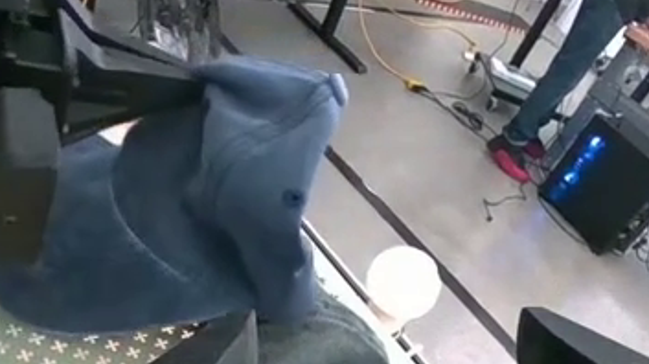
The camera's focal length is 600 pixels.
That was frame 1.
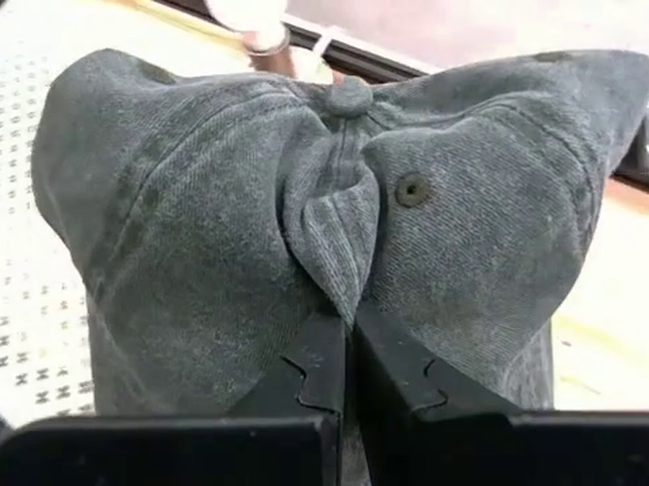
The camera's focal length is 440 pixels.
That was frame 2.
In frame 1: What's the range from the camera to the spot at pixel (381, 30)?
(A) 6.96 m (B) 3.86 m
(B) 3.86 m
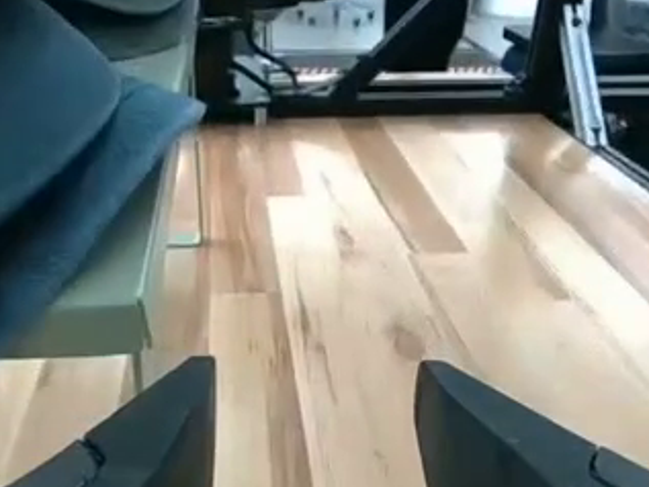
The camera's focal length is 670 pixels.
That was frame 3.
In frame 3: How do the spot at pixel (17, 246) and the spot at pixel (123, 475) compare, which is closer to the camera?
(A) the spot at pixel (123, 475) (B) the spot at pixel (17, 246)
(A) the spot at pixel (123, 475)
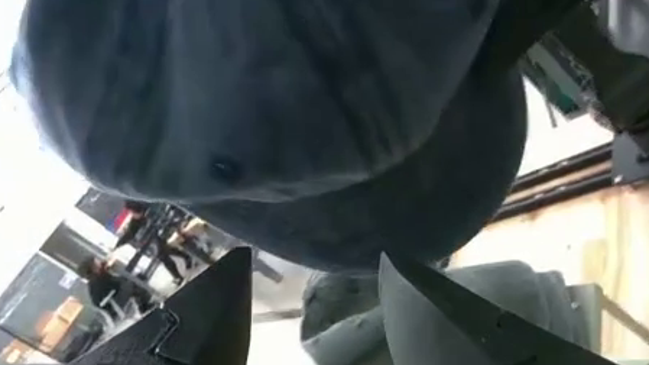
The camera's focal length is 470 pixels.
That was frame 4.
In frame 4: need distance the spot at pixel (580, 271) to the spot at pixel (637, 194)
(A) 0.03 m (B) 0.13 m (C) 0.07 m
(B) 0.13 m
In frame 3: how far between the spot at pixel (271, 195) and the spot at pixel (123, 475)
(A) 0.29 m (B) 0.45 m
(B) 0.45 m
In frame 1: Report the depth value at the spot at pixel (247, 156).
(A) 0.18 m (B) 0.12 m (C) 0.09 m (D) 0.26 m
(D) 0.26 m
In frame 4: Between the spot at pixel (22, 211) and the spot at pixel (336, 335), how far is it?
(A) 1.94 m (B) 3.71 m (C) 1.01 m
(B) 3.71 m
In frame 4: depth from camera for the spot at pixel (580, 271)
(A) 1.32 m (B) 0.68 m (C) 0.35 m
(B) 0.68 m
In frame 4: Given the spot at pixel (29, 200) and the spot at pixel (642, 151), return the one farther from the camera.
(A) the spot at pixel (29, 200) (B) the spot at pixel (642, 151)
(A) the spot at pixel (29, 200)
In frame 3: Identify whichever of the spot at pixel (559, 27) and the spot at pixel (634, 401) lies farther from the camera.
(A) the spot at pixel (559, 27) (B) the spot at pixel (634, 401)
(A) the spot at pixel (559, 27)
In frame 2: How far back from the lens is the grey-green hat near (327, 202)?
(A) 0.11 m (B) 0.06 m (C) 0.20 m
(A) 0.11 m
